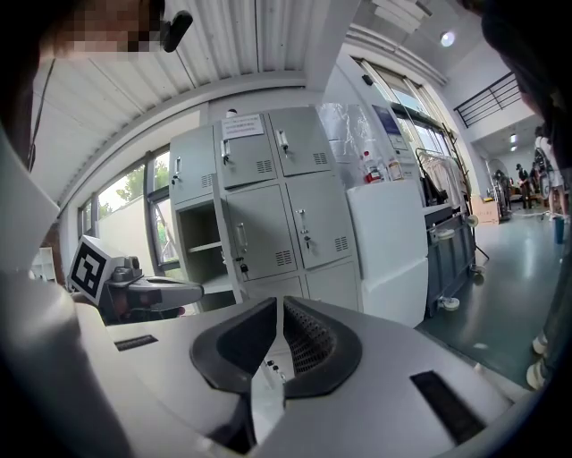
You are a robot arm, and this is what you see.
From where the picture was taken, the spot at (x=306, y=265) is about 615 millimetres away.
From where the picture was taken, the spot at (x=175, y=261) is about 1218 millimetres away.
From where the picture was taken, the spot at (x=180, y=145) is about 581 millimetres away.
From where the picture was taken, the spot at (x=306, y=312) is about 82 millimetres away.
From where the picture was taken, the spot at (x=160, y=215) is about 1281 millimetres away.
From where the picture was taken, the spot at (x=205, y=146) is about 593 millimetres away.
From the viewpoint of this photo, the spot at (x=347, y=303) is 633 millimetres away.
